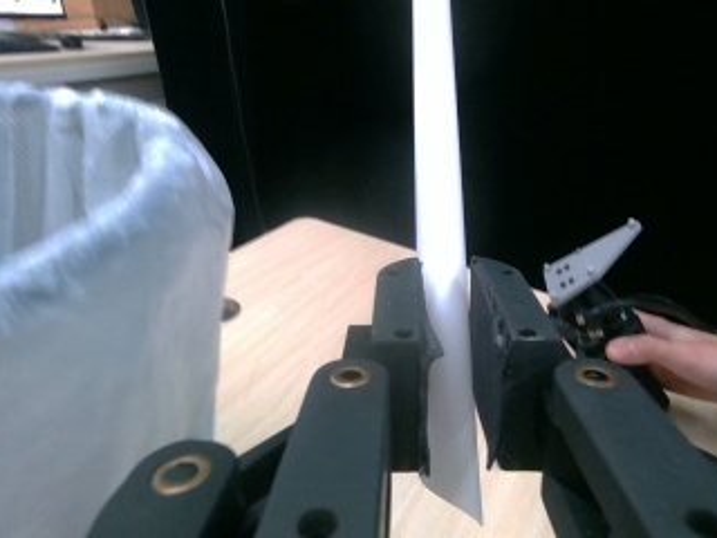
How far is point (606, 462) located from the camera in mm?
53

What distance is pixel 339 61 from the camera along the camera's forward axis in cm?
140.2

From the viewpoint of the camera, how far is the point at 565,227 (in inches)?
43.12

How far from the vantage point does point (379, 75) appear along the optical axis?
1.35 m

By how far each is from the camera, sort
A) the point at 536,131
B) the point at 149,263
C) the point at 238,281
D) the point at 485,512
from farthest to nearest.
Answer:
the point at 536,131 > the point at 238,281 > the point at 485,512 > the point at 149,263

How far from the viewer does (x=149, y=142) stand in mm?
177

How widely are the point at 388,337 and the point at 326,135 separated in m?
1.51

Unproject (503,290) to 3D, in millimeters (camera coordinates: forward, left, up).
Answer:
(90, -27, -4)

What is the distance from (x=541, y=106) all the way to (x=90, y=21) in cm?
178.6

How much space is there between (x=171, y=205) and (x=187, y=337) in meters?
0.04

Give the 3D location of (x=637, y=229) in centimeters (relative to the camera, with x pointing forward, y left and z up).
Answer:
(35.9, -21.6, 3.0)

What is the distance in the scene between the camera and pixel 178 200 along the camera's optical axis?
140 mm

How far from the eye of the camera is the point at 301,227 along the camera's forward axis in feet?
2.35

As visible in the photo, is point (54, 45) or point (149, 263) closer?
point (149, 263)

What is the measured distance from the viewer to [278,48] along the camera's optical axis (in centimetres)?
148.2

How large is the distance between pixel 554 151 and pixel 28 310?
1108 mm

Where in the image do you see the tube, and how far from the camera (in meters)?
(438, 169), 0.118 meters

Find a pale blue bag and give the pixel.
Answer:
(59, 292)

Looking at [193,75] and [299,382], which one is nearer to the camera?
[299,382]
